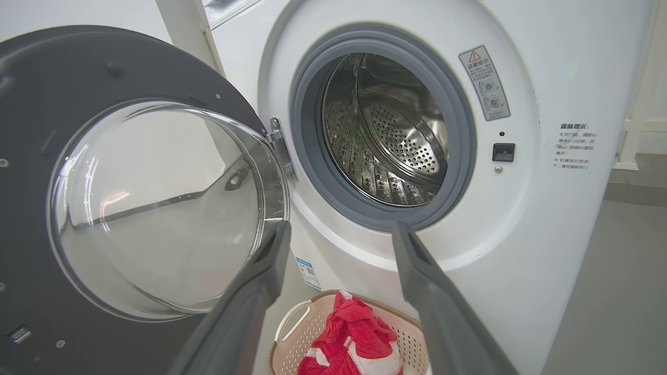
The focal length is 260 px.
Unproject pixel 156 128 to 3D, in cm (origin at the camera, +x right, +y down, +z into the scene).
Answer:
(-24.4, -7.9, 34.9)

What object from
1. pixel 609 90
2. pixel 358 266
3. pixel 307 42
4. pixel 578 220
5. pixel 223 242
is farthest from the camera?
pixel 358 266

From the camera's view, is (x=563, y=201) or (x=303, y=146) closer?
(x=563, y=201)

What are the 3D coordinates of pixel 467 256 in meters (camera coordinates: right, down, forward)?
(0.193, 0.102, 0.364)

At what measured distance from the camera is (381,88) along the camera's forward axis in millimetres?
641

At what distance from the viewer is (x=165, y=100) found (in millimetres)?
349

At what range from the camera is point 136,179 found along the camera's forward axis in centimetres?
34.2

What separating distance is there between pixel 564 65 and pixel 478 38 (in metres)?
0.079

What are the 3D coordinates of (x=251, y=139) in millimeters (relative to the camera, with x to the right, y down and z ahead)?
(-142, -82, 449)

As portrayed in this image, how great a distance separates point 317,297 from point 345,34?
49.0 cm

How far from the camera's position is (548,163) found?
0.807 feet

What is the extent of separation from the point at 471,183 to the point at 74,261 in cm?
48.9

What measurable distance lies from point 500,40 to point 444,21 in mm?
59

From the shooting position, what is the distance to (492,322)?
37.8cm

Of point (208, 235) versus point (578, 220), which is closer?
point (578, 220)

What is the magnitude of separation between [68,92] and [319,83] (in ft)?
1.067

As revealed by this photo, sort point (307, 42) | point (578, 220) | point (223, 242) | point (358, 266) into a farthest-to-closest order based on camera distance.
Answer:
point (358, 266), point (223, 242), point (307, 42), point (578, 220)

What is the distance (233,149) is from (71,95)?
204 millimetres

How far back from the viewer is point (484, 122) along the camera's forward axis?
28.1 cm

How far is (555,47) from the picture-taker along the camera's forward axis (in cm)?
20.6

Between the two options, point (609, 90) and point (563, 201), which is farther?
point (563, 201)

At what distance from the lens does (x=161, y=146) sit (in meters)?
0.357

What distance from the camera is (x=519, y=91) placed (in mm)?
247
